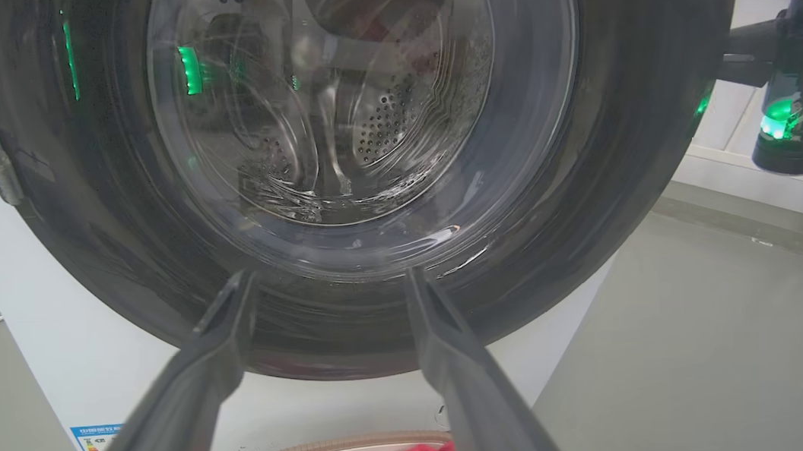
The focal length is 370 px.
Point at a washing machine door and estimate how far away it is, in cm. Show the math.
Pixel: (625, 182)
Edges: (1, 186), (665, 186)
Size in pixels = 665 - 1 = 664 px
Physical size ~ 48.2 cm
Depth = focal length * physical size / size in pixels = 370 * 48.2 / 664 = 26.9 cm
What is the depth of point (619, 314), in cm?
86.2
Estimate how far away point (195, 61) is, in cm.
25.8
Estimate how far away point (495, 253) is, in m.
0.337
